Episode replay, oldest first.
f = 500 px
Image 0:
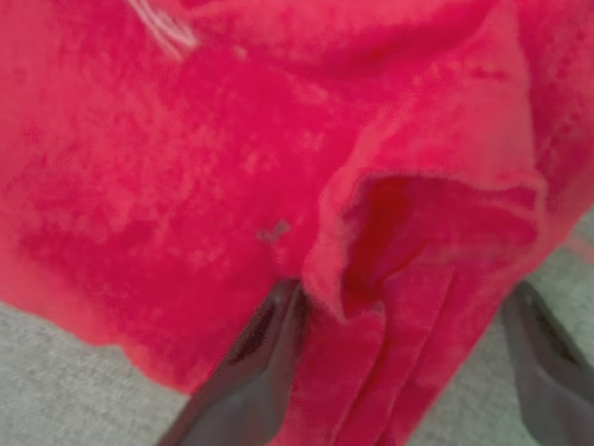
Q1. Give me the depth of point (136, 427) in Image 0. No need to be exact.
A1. 0.11 m

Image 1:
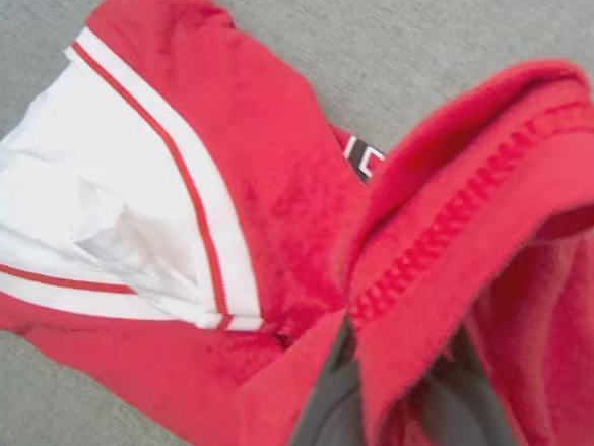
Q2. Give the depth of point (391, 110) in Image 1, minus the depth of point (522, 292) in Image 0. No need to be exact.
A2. 0.14 m

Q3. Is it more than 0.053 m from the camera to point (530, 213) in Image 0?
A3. Yes

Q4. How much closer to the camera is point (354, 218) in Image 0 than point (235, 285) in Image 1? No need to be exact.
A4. 0.11 m

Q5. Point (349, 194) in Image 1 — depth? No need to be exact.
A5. 0.20 m

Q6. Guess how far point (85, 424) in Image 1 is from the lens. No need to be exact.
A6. 0.22 m

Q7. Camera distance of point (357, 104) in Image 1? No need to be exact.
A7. 0.23 m

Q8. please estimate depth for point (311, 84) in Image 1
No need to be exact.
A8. 0.24 m

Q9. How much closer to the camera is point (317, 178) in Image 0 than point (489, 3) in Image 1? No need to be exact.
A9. 0.15 m

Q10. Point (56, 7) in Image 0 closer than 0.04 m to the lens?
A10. No

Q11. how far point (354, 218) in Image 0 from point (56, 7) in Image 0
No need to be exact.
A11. 0.07 m

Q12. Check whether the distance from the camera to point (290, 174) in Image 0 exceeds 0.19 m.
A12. No

